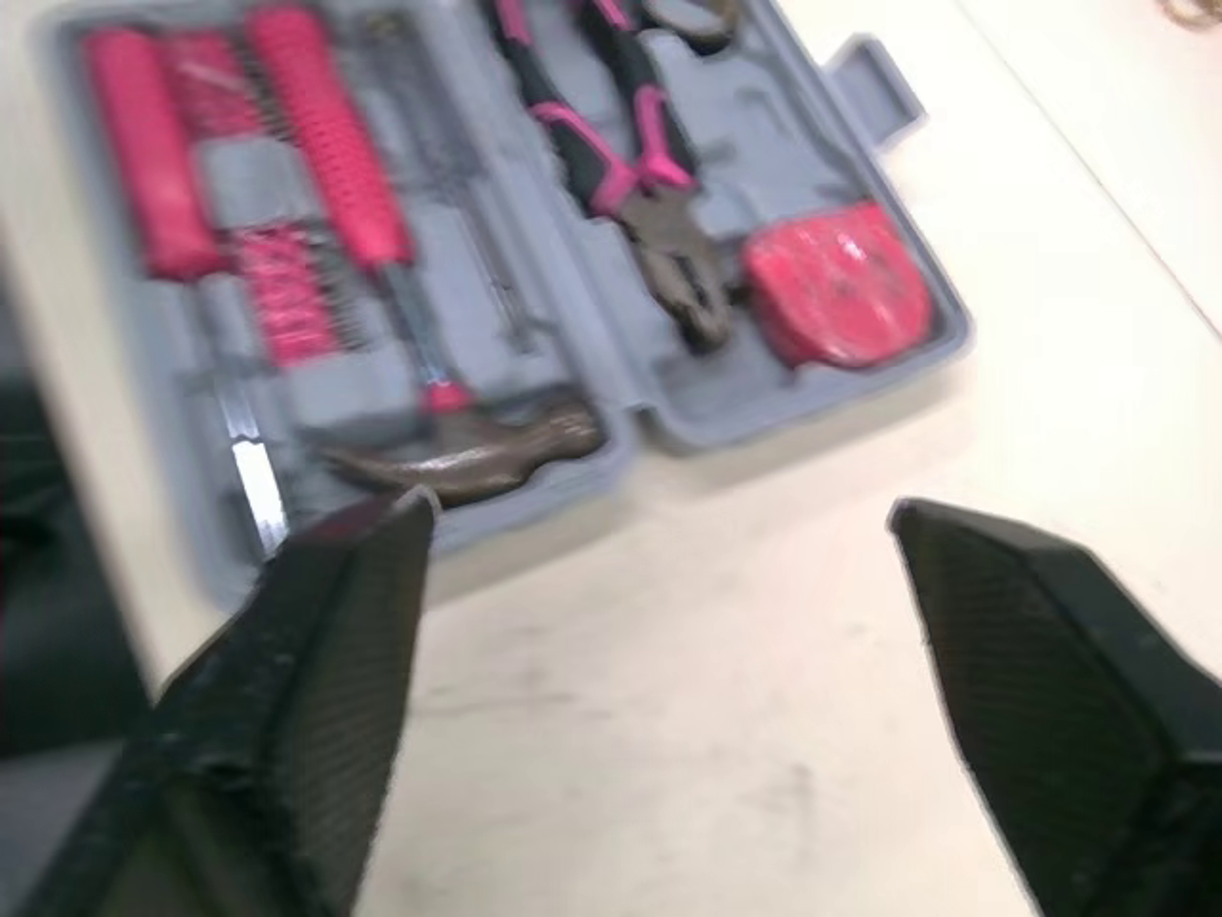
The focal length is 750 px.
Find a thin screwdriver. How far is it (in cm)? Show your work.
Location: (405, 65)
Edges: (438, 189), (482, 167)
Span in the image = √((482 - 438)² + (189 - 167)²) = 49 px
Physical span ≈ 1.6 cm
Depth = focal length × physical span / span in the image = 750 × 1.6 / 49 = 24.5 cm
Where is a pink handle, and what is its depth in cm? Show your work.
Location: (287, 33)
Edges: (302, 150), (361, 123)
Span in the image = √((361 - 302)² + (150 - 123)²) = 65 px
Physical span ≈ 2.0 cm
Depth = focal length × physical span / span in the image = 750 × 2.0 / 65 = 23.1 cm
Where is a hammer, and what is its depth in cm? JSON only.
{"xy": [485, 459], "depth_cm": 20.1}
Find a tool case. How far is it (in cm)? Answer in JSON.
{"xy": [787, 132], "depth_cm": 27.8}
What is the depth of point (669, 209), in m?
0.24
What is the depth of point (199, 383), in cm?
19.9
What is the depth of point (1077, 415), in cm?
27.1
